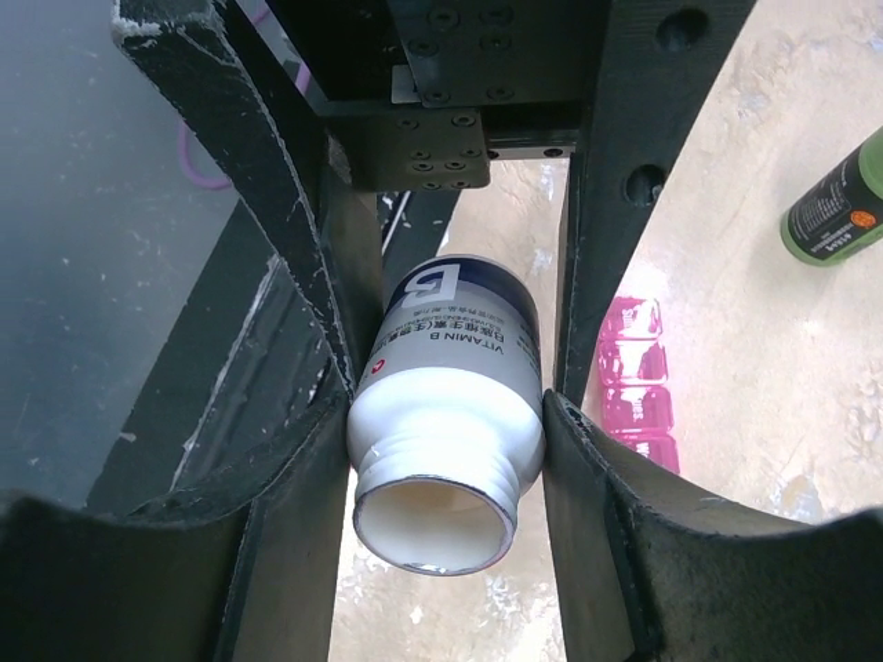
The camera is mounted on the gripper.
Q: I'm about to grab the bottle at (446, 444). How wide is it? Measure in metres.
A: 0.046
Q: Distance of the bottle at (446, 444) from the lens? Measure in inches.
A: 4.5
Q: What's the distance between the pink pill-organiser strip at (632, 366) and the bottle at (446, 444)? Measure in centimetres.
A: 24.1
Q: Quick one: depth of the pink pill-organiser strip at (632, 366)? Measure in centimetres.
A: 32.9
